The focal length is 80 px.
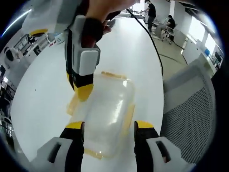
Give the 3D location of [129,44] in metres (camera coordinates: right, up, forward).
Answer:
(0.097, 0.247, 0.388)

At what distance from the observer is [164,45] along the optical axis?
1.893 m

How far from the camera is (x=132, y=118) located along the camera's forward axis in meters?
0.195

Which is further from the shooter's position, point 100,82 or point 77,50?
point 100,82

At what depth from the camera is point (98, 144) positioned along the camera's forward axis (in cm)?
16.0

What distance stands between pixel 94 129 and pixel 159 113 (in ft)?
0.644

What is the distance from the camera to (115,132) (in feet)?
0.581

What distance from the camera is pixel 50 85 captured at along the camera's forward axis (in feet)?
0.906

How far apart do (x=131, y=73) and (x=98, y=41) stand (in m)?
0.323

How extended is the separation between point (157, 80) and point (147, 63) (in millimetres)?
89

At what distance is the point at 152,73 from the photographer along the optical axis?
0.272m

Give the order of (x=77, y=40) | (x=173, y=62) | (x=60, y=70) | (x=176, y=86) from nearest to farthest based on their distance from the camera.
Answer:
(x=77, y=40) → (x=176, y=86) → (x=60, y=70) → (x=173, y=62)

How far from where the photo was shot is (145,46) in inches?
15.04

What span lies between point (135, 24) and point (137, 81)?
3.085ft

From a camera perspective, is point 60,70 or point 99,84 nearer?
point 99,84

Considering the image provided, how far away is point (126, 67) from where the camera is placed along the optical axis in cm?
29.2

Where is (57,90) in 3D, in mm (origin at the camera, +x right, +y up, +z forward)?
(-233, -13, 258)
